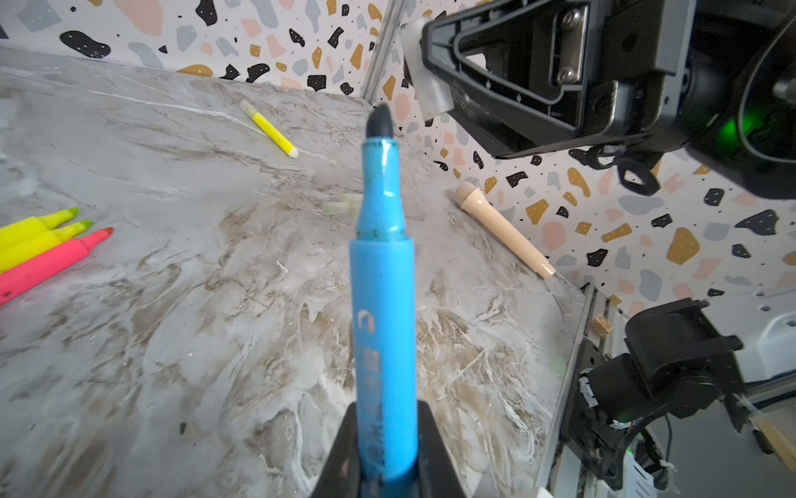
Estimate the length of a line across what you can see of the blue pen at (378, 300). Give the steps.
True span ≈ 1.3 cm
Opposite edges: (352, 301), (414, 299)
Span in the image = √((414 - 352)² + (301 - 299)²) = 62 px
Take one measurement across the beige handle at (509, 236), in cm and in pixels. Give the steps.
True span ≈ 20.6 cm
Opposite edges: (468, 195), (549, 277)
Span in the image = √((549 - 468)² + (277 - 195)²) = 115 px
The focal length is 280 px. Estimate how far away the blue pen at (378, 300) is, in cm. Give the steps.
Depth = focal length · true span / span in the image = 280 · 1.3 / 62 = 5.9 cm
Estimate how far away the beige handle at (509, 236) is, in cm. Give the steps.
Depth = focal length · true span / span in the image = 280 · 20.6 / 115 = 50.2 cm
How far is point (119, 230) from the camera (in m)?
0.247
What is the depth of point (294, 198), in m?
0.374
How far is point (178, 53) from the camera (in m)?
0.472
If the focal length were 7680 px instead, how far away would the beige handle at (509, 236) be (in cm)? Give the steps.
Depth = focal length · true span / span in the image = 7680 · 20.6 / 115 = 1375.7 cm
